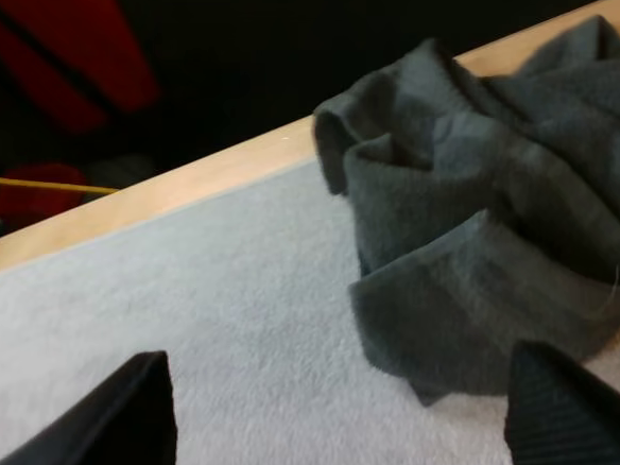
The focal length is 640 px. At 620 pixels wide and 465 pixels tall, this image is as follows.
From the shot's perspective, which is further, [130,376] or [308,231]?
[308,231]

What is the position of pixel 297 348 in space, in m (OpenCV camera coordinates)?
(-0.009, 0.086, 0.476)

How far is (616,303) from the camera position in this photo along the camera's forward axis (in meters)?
0.322

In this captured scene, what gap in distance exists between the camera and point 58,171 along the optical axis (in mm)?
1201

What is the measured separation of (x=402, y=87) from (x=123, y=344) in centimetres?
33.3

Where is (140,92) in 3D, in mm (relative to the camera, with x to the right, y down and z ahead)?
(-336, -277, 1296)

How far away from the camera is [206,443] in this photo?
1.568 feet

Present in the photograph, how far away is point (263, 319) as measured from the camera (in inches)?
20.04

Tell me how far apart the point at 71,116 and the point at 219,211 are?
910mm

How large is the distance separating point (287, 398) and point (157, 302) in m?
0.184

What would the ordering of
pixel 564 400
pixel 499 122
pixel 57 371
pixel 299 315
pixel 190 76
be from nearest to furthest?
pixel 564 400
pixel 499 122
pixel 299 315
pixel 57 371
pixel 190 76

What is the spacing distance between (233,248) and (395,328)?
22.9 cm

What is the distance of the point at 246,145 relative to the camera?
621 millimetres

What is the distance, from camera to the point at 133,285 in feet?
2.024

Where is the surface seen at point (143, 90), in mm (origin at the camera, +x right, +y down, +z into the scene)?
(-328, -280, 1289)

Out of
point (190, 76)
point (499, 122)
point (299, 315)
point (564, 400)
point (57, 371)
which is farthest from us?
point (190, 76)

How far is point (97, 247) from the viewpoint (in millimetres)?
681

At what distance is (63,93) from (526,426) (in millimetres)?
1369

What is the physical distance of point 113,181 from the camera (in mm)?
1172

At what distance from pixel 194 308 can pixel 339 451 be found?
7.81 inches

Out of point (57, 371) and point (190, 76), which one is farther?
point (190, 76)

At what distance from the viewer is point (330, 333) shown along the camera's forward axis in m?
0.467
